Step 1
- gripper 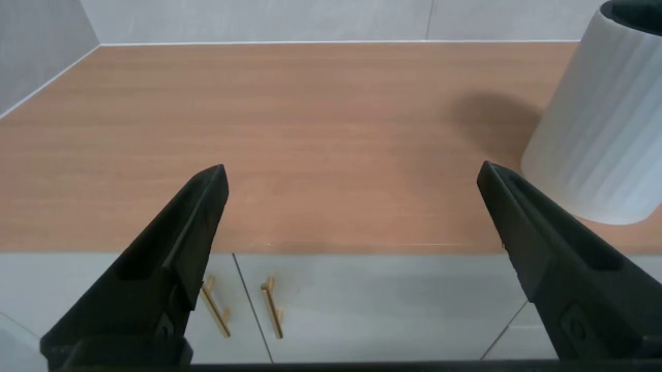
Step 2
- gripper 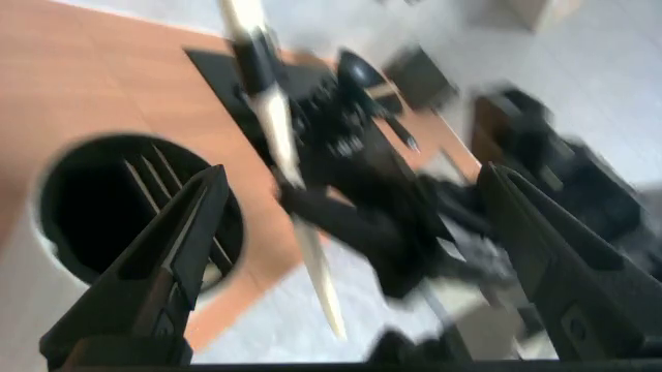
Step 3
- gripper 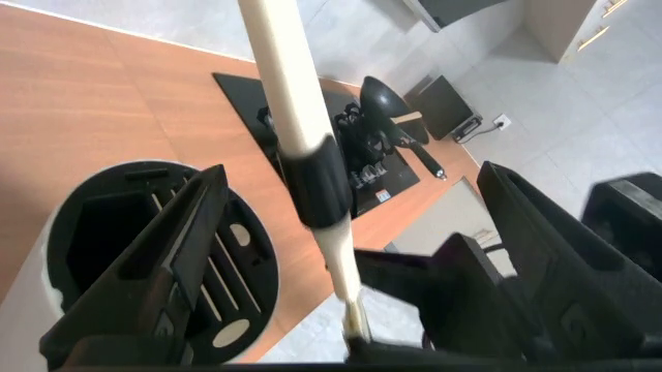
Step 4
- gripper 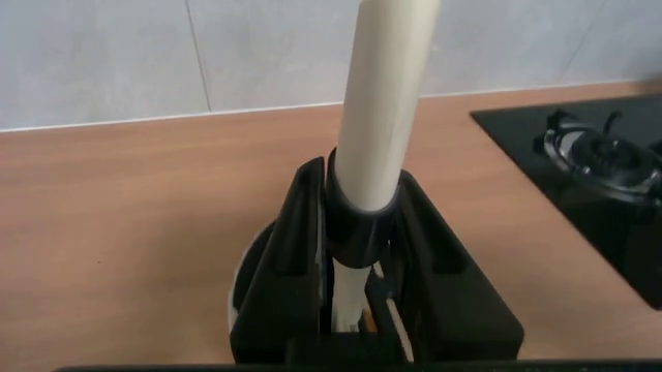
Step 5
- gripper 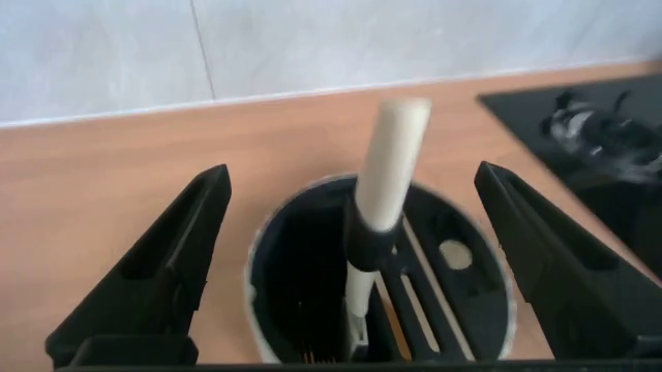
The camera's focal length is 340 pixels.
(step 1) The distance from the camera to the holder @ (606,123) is 33 cm.
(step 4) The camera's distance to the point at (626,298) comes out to 36 cm.
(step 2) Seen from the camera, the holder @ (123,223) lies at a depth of 22 cm.
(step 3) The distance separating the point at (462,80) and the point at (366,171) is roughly 144 cm.
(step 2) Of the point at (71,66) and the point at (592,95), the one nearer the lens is the point at (71,66).
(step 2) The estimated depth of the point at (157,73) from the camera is 63 cm.
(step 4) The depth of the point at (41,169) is 49 cm.
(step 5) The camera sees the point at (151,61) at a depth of 53 cm.
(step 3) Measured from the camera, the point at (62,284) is 15 cm away.
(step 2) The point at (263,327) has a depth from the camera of 137 cm.
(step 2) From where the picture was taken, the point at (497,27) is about 186 cm away.
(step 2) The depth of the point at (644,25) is 158 cm.
